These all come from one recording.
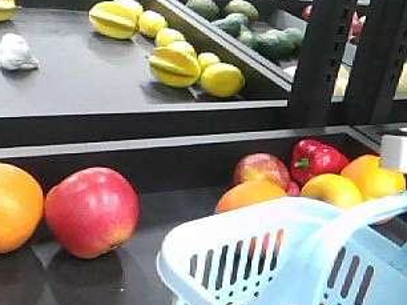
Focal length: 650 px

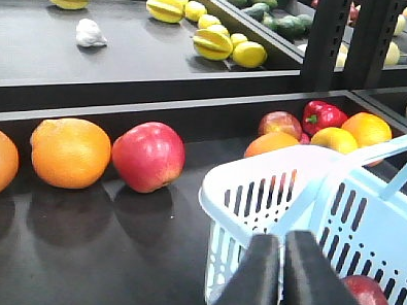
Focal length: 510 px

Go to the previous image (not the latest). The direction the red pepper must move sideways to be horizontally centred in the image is left.
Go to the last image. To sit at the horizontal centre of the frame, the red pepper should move left.
